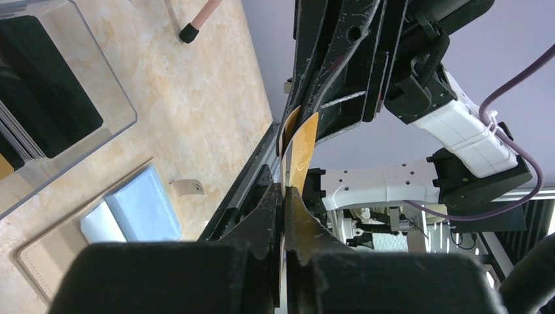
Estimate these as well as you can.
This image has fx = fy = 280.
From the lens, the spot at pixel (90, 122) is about 227mm away.
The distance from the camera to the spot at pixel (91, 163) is 257mm.
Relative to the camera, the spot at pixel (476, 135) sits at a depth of 349mm.
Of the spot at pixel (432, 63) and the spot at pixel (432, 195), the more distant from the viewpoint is the spot at pixel (432, 195).
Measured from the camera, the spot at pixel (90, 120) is 227mm away.
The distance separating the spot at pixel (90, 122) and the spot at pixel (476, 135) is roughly 416mm.
